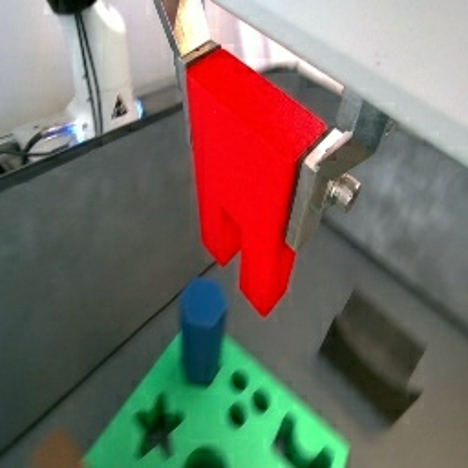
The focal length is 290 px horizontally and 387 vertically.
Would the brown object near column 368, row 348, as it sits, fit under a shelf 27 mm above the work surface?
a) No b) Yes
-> a
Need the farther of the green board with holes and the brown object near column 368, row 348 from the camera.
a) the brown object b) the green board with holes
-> a
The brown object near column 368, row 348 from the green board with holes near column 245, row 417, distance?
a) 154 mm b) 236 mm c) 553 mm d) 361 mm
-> b
